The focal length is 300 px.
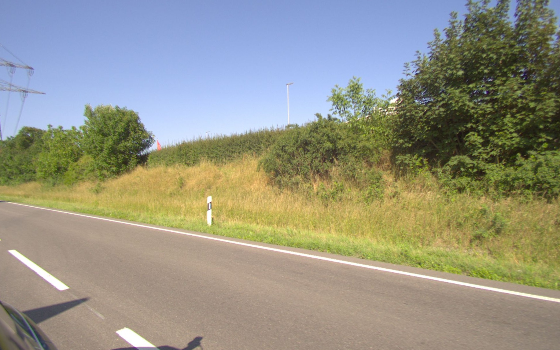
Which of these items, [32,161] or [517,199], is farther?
[32,161]

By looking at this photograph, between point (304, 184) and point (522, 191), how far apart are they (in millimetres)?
6769

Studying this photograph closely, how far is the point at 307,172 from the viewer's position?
40.7 ft

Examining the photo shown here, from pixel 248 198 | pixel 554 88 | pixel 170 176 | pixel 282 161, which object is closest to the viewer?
pixel 554 88

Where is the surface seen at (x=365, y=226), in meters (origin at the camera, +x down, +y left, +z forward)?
(1.35, -2.30, 8.27)

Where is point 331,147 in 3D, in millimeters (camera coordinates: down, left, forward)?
(-999, -1926, 11551)

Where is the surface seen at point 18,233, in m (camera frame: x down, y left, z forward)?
(1.70, 7.78, 8.86)

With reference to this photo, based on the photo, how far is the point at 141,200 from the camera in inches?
738

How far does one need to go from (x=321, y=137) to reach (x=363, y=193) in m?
2.62

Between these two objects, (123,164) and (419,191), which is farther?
(123,164)

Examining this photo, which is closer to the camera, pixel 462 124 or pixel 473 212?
pixel 473 212

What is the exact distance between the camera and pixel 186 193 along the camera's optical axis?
17289mm

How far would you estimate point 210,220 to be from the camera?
11.2 m

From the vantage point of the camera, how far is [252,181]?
15306 millimetres

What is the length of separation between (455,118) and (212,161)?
53.1 feet

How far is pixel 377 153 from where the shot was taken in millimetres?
10947

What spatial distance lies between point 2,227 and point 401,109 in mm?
14401

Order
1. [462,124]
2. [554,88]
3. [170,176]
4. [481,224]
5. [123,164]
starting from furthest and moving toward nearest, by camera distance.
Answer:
[123,164], [170,176], [462,124], [554,88], [481,224]

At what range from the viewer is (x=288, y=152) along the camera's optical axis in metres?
12.7

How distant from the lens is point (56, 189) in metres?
33.6

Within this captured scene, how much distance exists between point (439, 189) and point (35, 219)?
631 inches

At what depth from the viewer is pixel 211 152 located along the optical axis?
22.0 meters

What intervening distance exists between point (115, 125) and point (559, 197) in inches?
1162
